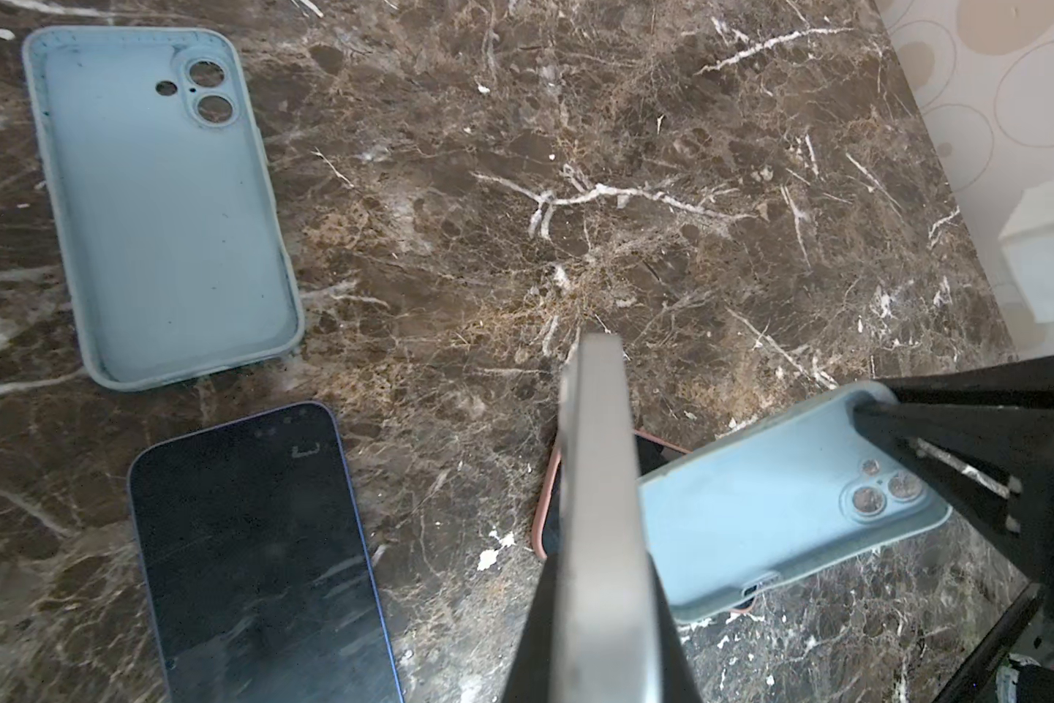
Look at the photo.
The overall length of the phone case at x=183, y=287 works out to 15.4 centimeters.
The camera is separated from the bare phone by 19.7 centimeters.
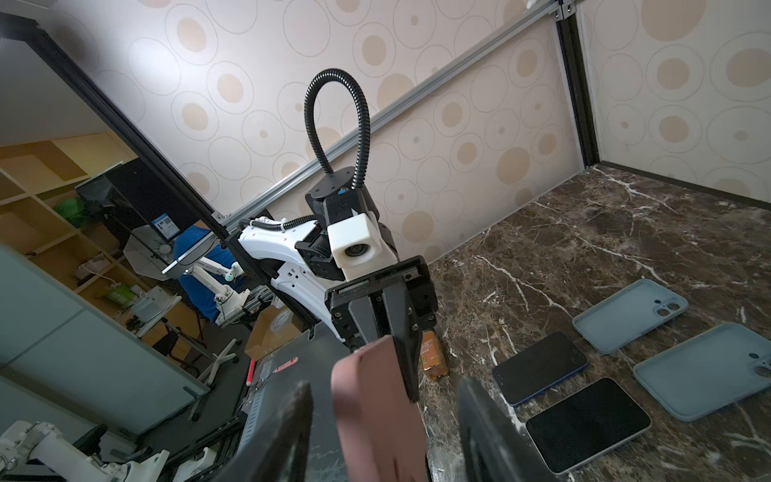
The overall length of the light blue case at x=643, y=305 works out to 15.5 centimeters.
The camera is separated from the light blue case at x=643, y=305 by 45.6 centimeters.
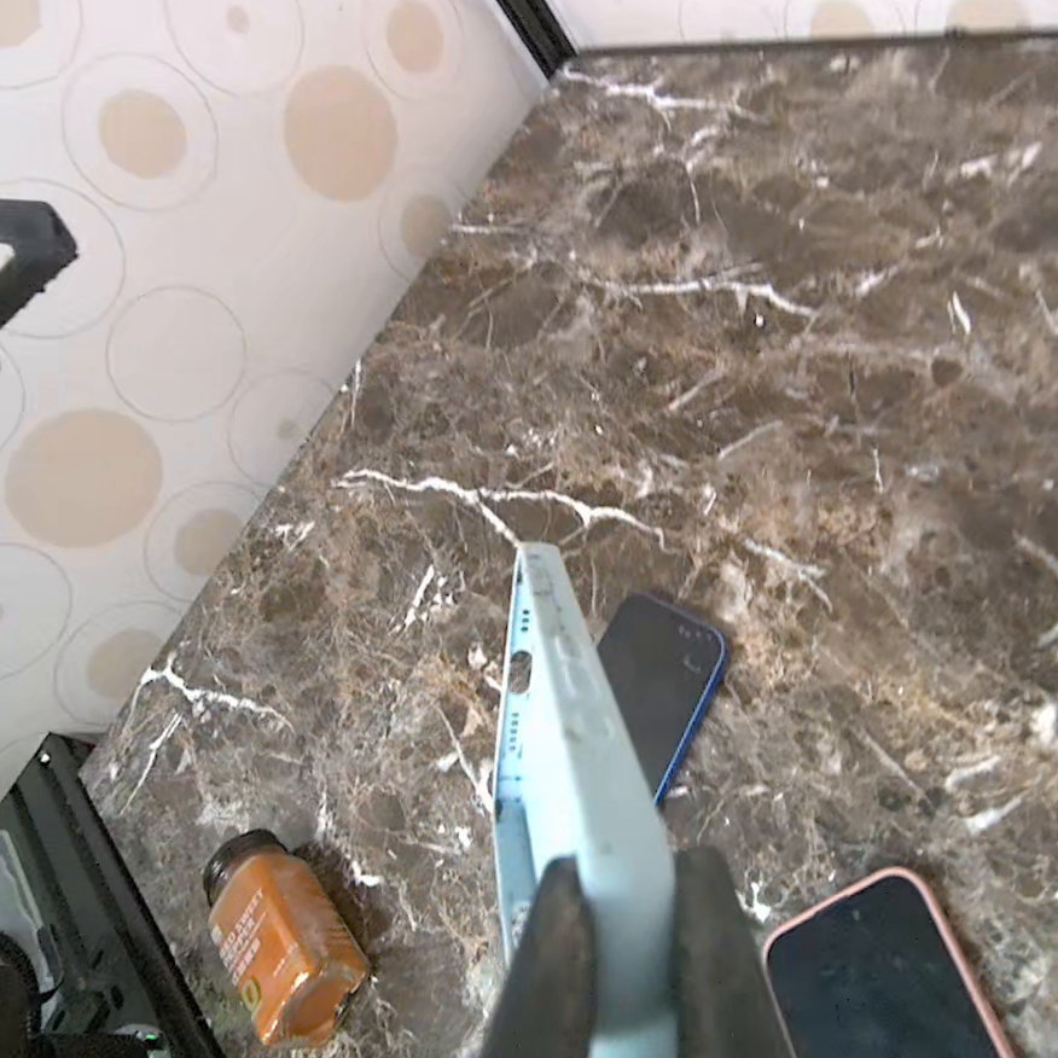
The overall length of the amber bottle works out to 10.9 centimeters.
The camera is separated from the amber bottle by 39.5 centimeters.
